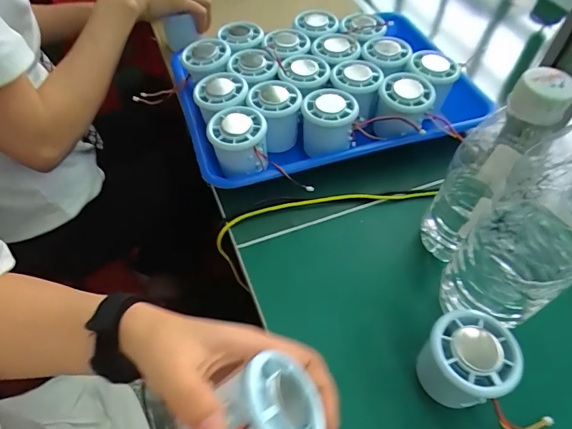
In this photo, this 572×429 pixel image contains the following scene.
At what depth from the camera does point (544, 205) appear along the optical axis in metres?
0.272

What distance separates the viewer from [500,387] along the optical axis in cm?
25.2

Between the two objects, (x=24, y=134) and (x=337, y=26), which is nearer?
(x=24, y=134)

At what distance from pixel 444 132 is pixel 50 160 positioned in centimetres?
42.8

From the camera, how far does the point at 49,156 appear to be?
432mm

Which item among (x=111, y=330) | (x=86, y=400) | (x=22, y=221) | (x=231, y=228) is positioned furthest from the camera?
(x=22, y=221)

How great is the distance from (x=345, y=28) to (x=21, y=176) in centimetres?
43.6

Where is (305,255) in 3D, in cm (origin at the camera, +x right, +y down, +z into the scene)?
(1.9, 3.9, 38.0)

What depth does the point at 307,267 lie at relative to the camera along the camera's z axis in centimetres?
37.5

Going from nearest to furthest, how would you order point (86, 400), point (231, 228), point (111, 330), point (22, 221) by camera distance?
point (111, 330), point (231, 228), point (86, 400), point (22, 221)

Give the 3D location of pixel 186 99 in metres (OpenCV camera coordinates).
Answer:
(-0.115, -0.132, 0.463)

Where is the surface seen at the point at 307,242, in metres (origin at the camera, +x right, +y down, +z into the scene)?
(0.021, 0.027, 0.382)

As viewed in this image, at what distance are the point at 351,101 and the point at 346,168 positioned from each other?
0.266ft

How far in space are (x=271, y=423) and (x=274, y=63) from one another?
0.358m

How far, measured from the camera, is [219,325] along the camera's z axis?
256 millimetres

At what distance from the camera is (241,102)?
1.323 feet

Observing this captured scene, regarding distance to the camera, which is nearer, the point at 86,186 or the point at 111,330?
the point at 111,330

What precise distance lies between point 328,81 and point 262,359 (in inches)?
12.14

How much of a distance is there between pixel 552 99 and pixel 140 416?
17.78 inches

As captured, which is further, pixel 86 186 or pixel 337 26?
pixel 86 186

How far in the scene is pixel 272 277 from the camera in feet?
1.263

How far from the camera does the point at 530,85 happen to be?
9.09 inches

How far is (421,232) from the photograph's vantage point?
387 millimetres
